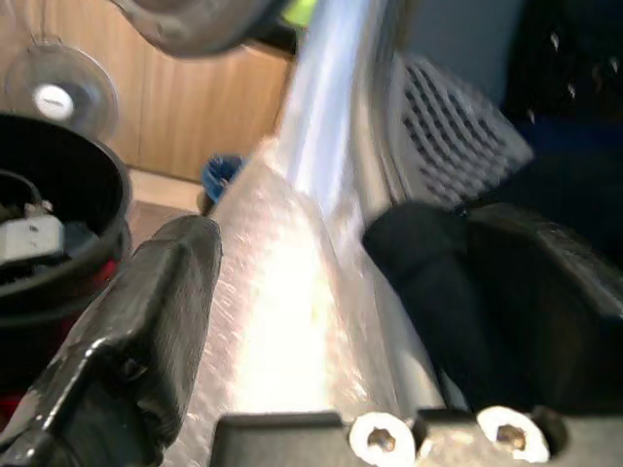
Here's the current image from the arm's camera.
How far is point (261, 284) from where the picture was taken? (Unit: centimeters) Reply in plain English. By my estimate, point (261, 284) is 20.2cm from the camera.
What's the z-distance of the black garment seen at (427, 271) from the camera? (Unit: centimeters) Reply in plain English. The depth of the black garment seen at (427, 271) is 9.3cm.
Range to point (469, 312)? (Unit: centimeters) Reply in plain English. Point (469, 312) is at a depth of 8.7cm.
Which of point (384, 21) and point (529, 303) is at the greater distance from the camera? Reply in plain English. Looking at point (384, 21) and point (529, 303), the one further back is point (384, 21).
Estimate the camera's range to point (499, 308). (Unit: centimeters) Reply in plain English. Point (499, 308) appears at a camera distance of 8.9cm.
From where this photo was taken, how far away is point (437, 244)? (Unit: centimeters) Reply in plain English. In camera coordinates, point (437, 244) has a depth of 9.6cm.
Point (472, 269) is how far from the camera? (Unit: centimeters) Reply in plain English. Point (472, 269) sits 9.6cm from the camera.
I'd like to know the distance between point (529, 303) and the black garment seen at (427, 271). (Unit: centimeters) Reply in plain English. Point (529, 303) and the black garment seen at (427, 271) are 2.2cm apart.
